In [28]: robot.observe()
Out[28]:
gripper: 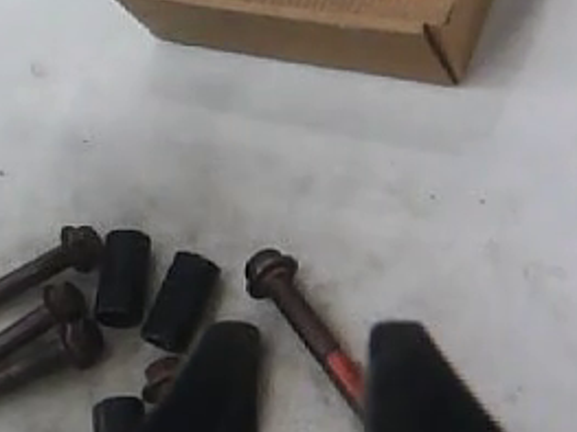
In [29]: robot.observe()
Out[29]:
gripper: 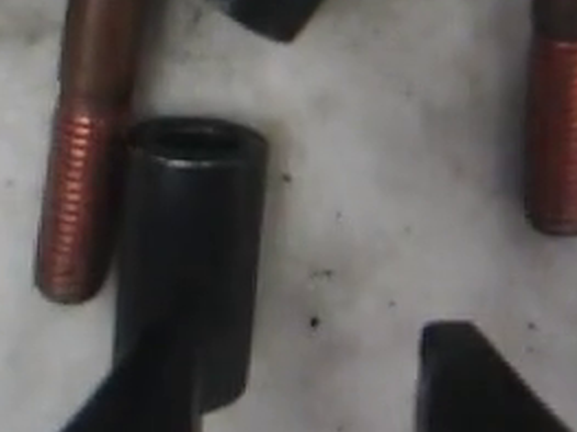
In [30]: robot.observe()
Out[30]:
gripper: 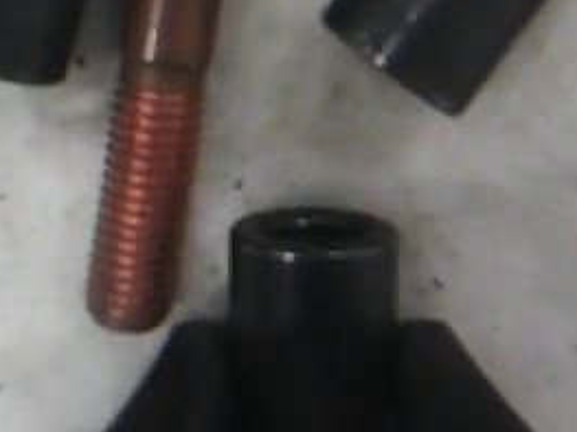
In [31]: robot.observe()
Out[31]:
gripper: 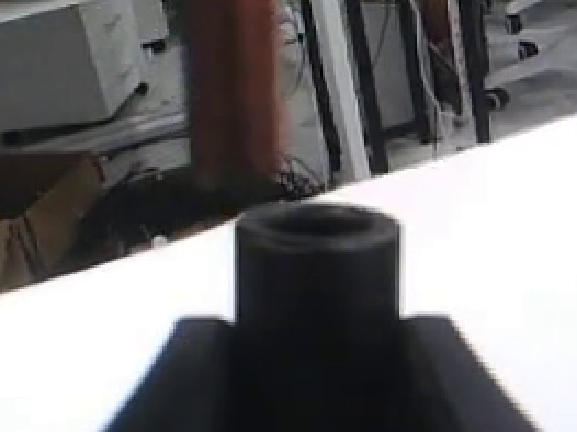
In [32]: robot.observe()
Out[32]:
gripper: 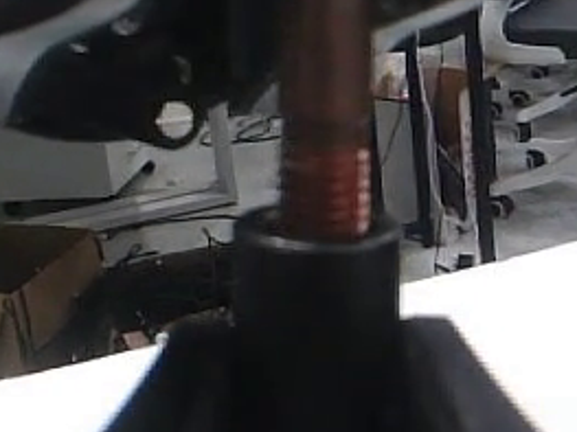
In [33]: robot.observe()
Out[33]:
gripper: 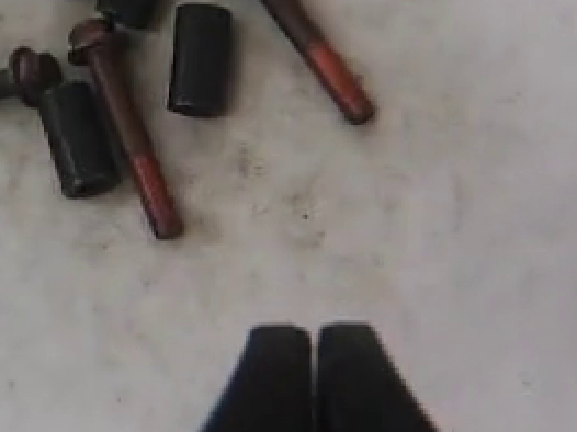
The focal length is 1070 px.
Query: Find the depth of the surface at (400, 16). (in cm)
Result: 32.9 cm.
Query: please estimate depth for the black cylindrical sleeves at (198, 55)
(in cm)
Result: 32.8 cm.
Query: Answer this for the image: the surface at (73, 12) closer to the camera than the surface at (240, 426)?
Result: No.
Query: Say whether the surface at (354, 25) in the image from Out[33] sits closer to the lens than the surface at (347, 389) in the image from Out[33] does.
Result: No.
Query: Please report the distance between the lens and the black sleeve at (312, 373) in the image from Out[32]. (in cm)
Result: 10.7 cm.
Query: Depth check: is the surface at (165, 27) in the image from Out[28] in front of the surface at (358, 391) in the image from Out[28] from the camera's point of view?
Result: No.
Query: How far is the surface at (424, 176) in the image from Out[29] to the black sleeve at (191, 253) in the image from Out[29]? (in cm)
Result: 3.3 cm.
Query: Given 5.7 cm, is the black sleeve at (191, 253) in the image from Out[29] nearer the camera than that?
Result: No.
